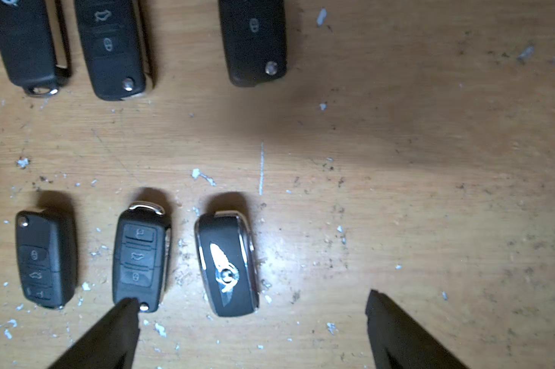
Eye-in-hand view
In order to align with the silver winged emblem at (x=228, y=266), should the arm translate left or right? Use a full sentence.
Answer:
To line up with the silver winged emblem at (x=228, y=266), the gripper must shift left.
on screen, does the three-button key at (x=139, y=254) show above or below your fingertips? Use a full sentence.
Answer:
The three-button key at (x=139, y=254) appears above the fingertips in the photo.
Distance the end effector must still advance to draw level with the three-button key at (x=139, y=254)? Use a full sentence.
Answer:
The remaining forward travel before the fingers are even with the three-button key at (x=139, y=254) is 53 mm.
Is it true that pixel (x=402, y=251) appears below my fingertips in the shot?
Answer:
No.
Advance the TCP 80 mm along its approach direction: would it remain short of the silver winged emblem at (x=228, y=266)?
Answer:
no
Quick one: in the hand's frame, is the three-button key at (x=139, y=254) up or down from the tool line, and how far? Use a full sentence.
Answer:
For the arm to point straight at the three-button key at (x=139, y=254), its up/down shift in the gripper's frame is 28 mm down.
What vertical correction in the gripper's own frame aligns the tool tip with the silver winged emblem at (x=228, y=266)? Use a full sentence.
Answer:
The gripper's vertical error to the silver winged emblem at (x=228, y=266), expressed in its own frame, is 30 mm down.
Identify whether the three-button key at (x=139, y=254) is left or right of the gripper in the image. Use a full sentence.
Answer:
With respect to the fingers, the three-button key at (x=139, y=254) is located on the left.
